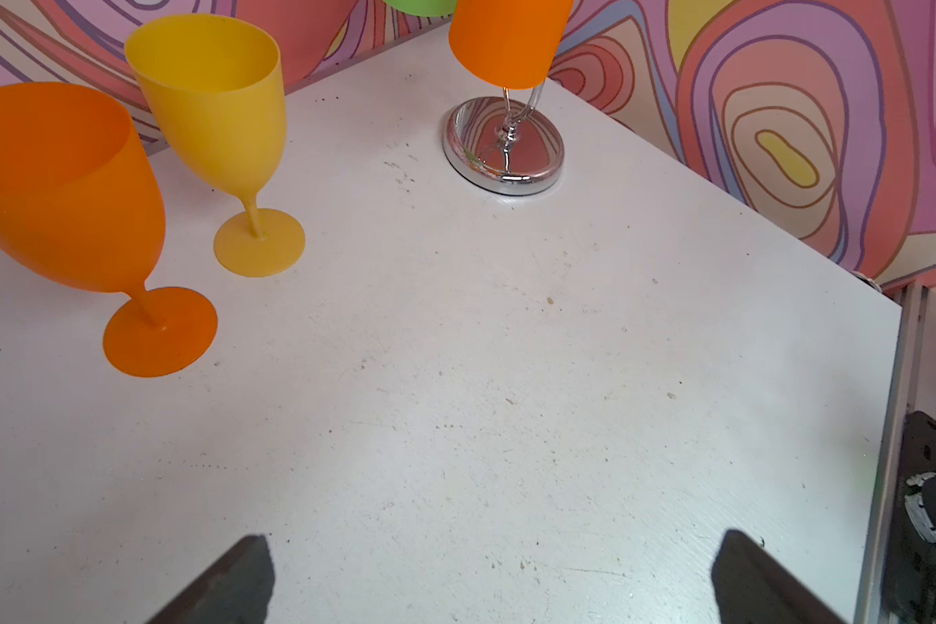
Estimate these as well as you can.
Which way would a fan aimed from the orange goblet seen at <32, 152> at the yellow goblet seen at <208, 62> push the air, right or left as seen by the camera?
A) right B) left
A
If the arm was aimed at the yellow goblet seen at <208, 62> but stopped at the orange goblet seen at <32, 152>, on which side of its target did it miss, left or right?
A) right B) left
B
